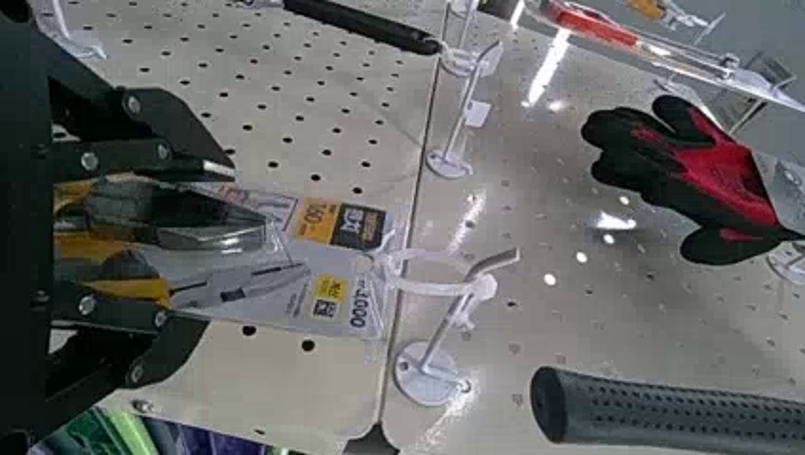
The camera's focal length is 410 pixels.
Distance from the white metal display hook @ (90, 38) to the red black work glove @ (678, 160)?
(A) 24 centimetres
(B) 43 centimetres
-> (B) 43 centimetres
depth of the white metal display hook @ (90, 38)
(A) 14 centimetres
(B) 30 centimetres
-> (B) 30 centimetres
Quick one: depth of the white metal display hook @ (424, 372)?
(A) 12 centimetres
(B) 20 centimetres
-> (B) 20 centimetres
